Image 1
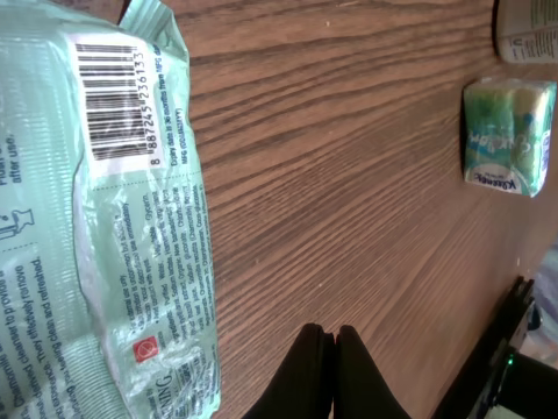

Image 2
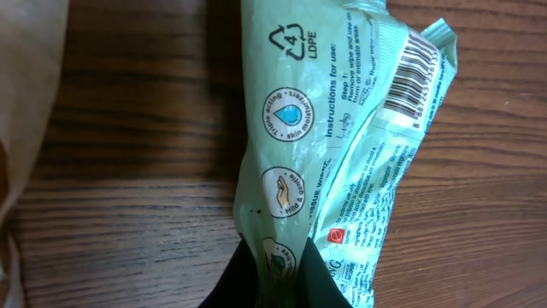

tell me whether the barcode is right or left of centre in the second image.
right

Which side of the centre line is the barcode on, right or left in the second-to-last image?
left

